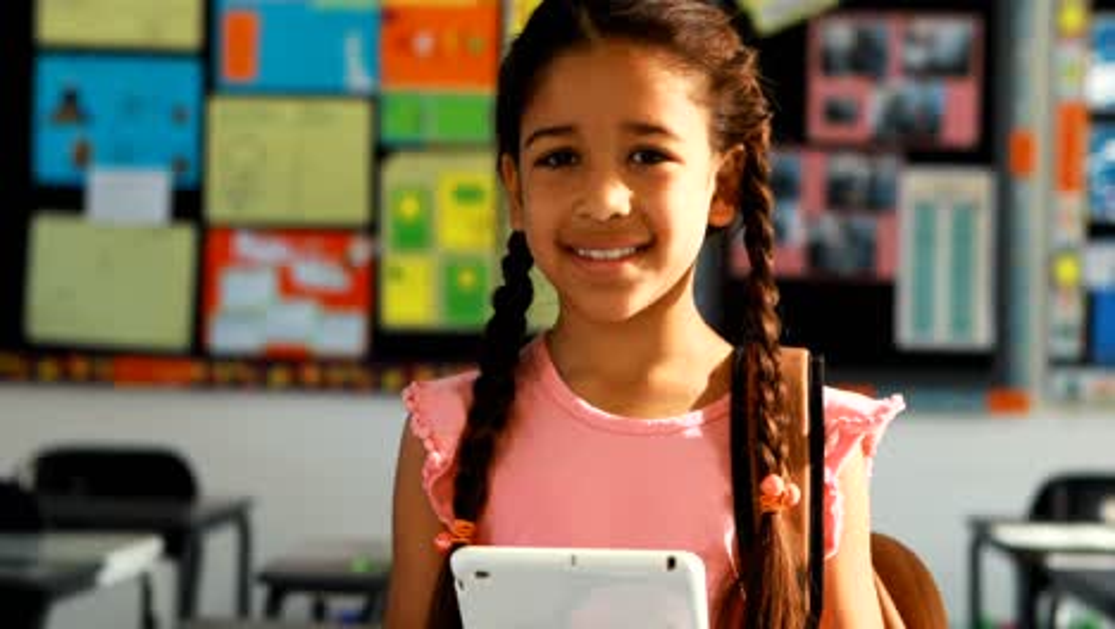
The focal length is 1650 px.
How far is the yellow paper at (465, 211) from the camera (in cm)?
494.5
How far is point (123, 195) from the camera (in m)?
4.996
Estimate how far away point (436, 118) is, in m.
4.949
